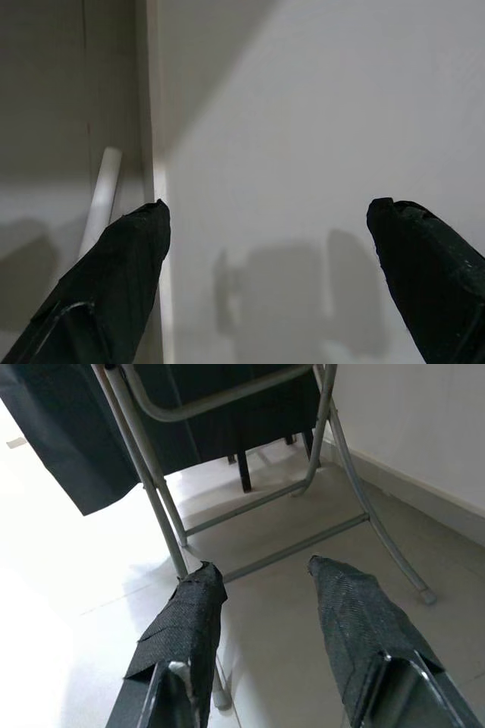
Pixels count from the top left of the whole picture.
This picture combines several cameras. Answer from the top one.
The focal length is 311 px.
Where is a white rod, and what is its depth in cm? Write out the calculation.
Position in the image: (102, 198)
Opposite edges: (91, 202), (112, 207)
Size in pixels = √((112 − 91)² + (207 − 202)²) = 22 px
True size ≈ 3.4 cm
Depth = focal length × true size / size in pixels = 311 × 3.4 / 22 = 48.1 cm
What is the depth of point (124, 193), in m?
0.539
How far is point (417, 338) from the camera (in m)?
0.078
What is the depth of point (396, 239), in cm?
8.5
